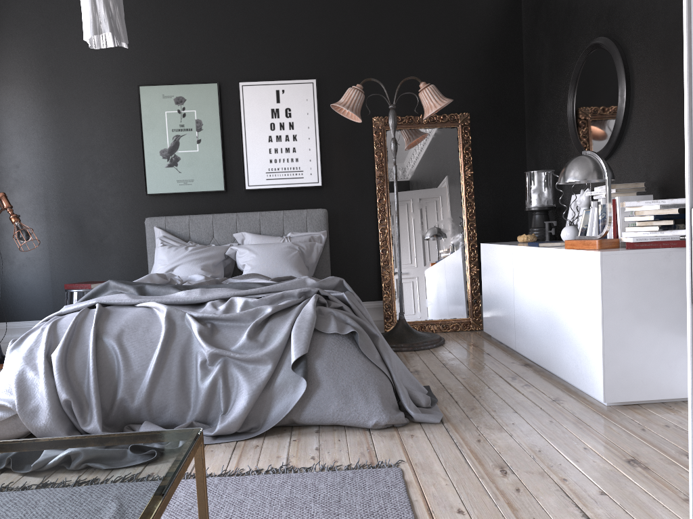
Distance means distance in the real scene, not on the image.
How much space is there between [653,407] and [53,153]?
5620 millimetres

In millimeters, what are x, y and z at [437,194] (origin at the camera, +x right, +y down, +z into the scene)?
(917, -772, 6042)

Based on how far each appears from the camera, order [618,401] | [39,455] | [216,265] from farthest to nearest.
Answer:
1. [216,265]
2. [618,401]
3. [39,455]

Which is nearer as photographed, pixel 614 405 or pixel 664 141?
pixel 614 405

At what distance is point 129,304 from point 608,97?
3599 mm

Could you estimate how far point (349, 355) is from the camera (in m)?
3.35

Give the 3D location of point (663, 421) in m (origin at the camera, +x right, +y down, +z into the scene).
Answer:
(1.64, 0.78, 3.11)

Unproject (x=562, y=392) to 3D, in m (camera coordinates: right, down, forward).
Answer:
(1.34, 0.75, 3.72)

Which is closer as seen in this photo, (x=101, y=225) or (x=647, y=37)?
(x=647, y=37)

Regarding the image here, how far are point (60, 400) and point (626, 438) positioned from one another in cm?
283

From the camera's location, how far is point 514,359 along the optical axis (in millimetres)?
4689

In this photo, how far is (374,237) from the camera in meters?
6.13

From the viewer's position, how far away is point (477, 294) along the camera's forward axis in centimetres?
603

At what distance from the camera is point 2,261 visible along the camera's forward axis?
5.39m

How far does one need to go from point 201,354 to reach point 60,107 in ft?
12.7

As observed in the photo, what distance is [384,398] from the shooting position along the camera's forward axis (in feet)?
10.6

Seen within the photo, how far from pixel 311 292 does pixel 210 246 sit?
2.20m

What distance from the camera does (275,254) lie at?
17.6 feet

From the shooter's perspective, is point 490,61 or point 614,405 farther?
point 490,61

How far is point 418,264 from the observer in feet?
19.7

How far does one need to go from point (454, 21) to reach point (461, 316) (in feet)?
9.73

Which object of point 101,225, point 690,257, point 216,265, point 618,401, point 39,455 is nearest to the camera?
point 39,455

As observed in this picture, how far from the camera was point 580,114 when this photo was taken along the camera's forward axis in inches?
189
